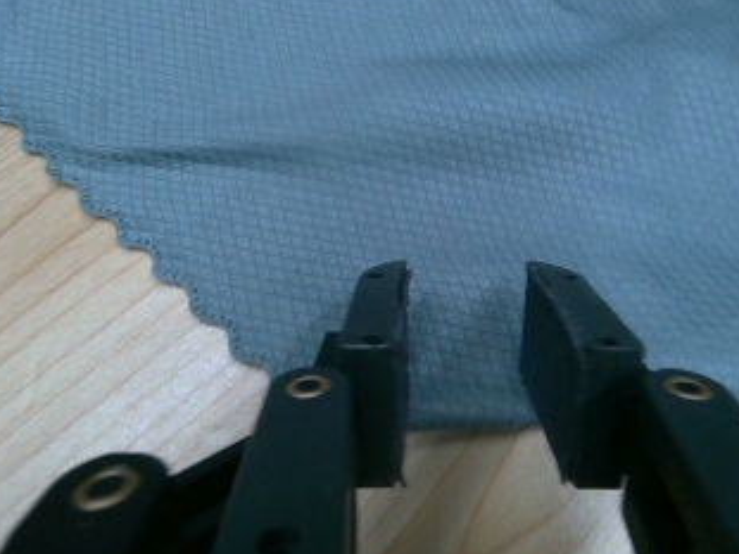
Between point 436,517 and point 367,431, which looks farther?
point 436,517

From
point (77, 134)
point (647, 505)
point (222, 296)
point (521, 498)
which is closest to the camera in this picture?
point (647, 505)

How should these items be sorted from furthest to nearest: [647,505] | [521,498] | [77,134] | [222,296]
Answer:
[77,134]
[222,296]
[521,498]
[647,505]

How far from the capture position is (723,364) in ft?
0.343

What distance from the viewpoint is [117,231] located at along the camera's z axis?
0.421 feet

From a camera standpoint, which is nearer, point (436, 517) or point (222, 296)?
point (436, 517)

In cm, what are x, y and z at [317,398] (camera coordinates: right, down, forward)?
(-0.7, 1.6, 6.8)

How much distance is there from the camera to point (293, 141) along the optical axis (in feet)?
0.442

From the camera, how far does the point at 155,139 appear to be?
0.138m

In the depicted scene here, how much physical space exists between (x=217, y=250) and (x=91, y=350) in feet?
0.112

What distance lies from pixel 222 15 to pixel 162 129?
4.2 centimetres

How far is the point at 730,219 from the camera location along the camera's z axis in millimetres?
117

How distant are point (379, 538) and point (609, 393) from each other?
55 millimetres

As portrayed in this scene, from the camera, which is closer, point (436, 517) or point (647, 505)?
point (647, 505)

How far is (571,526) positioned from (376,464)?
0.048 metres

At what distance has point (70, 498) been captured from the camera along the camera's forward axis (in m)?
0.058

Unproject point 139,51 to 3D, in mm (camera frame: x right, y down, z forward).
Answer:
(-64, -63, 150)

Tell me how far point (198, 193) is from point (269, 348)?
4.4 centimetres

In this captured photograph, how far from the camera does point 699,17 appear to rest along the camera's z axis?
0.462 feet

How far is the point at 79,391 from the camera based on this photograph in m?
0.114

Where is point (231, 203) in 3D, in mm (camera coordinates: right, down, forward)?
(-33, -18, 129)

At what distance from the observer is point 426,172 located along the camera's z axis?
5.05 inches

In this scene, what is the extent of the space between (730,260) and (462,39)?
0.091 meters
